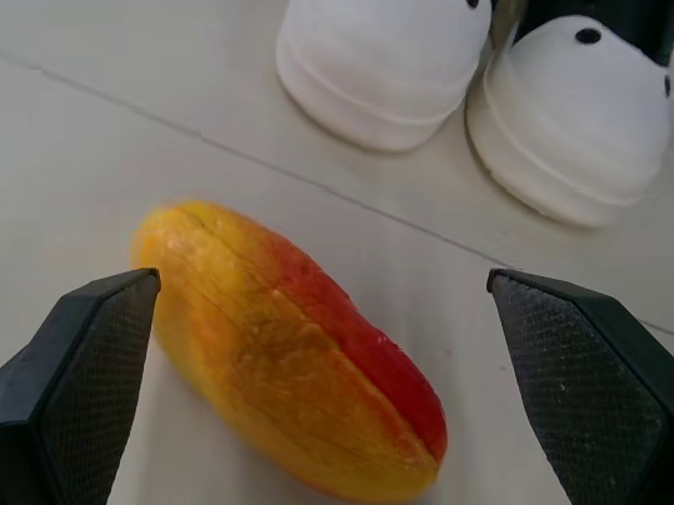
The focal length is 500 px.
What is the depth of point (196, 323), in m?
0.125
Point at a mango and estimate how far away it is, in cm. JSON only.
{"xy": [286, 361], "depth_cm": 11.5}
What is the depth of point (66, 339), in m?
0.067
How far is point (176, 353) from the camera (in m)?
0.133
